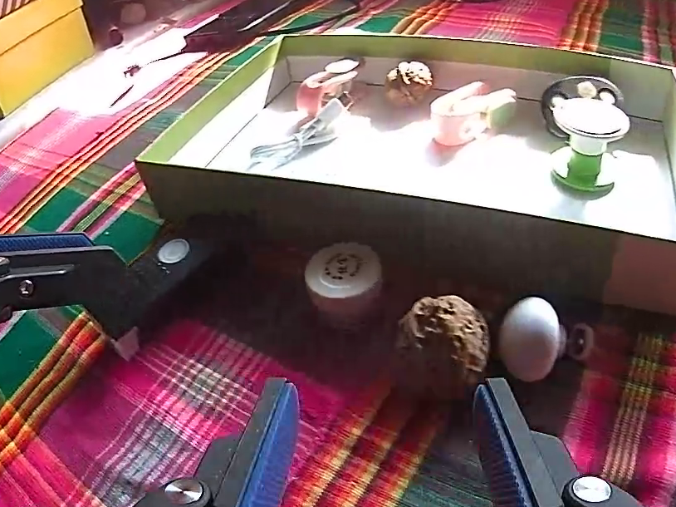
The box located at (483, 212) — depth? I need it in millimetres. 165mm
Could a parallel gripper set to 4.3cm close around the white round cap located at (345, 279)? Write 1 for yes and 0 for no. 1
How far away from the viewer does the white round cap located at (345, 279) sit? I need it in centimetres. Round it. 17cm
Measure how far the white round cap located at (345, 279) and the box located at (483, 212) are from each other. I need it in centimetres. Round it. 5cm
